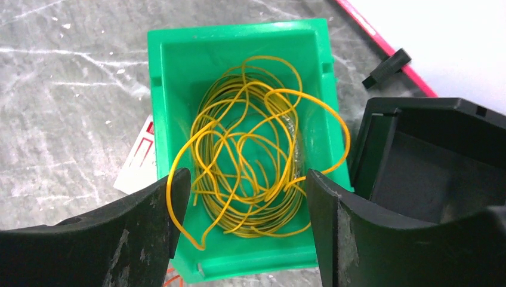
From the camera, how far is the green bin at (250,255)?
Around 19.2 centimeters.
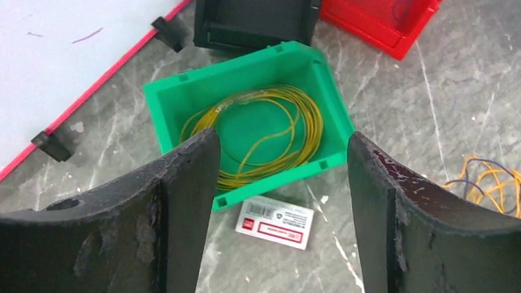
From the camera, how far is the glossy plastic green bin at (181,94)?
Around 34.4 centimeters.
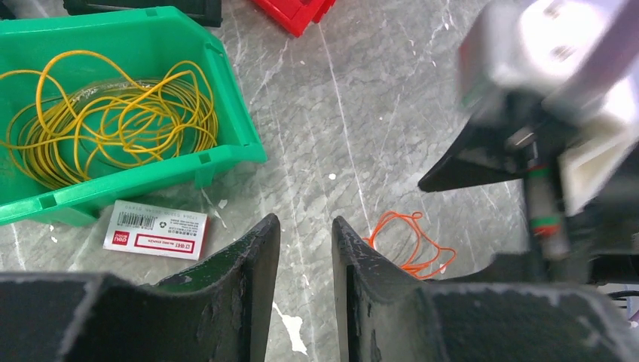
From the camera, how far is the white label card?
Around 25.2 centimeters.
